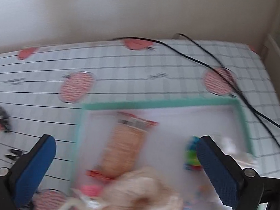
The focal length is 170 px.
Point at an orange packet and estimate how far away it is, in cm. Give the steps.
Location: (126, 141)
Opposite edges: (108, 140), (138, 154)
Size in pixels = √((138 − 108)² + (154 − 140)²) = 33 px
Actual size ≈ 4.0 cm
Distance = focal length × actual size ÷ size in pixels = 170 × 4.0 ÷ 33 = 20.6 cm
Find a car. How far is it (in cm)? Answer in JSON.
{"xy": [0, 116], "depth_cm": 23.9}
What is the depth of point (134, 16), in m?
0.38
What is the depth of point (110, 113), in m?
0.24
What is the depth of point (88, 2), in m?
0.36
